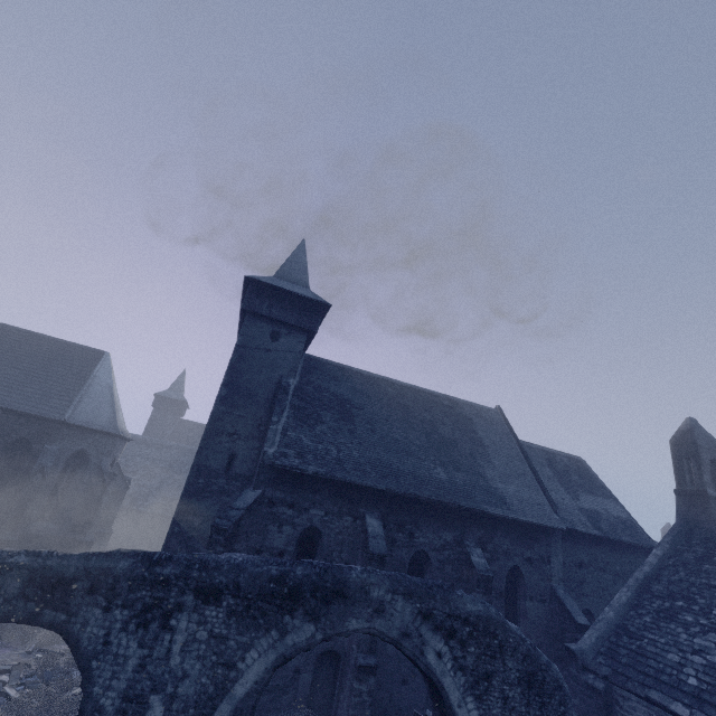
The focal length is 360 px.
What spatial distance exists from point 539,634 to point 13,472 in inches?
965

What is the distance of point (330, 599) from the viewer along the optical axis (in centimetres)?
840

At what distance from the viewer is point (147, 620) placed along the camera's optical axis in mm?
7469

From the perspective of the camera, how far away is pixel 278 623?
8.02m

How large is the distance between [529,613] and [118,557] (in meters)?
14.8

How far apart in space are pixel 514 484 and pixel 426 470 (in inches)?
187

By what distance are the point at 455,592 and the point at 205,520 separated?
9471 mm

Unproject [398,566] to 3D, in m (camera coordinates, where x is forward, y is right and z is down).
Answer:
(13.17, 1.50, 7.68)

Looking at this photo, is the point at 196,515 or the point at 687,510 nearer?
the point at 196,515

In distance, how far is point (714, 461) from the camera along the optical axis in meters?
16.0

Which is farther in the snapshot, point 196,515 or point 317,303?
point 317,303

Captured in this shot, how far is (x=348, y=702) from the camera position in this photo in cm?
1037

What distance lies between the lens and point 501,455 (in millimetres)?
18312

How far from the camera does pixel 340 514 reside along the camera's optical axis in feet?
43.0

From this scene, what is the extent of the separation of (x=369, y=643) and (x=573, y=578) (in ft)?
33.7

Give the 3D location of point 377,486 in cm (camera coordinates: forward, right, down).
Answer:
(1326, 73, 474)

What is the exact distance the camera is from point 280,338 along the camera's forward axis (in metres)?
17.2

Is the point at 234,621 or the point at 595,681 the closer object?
the point at 234,621

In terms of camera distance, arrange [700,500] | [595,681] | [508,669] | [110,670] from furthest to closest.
[700,500], [595,681], [508,669], [110,670]

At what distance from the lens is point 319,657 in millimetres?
11492

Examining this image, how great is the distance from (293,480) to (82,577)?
6.49 m

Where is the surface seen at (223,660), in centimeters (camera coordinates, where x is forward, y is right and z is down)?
(758, -286, 641)

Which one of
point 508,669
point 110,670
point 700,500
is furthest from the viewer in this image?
point 700,500
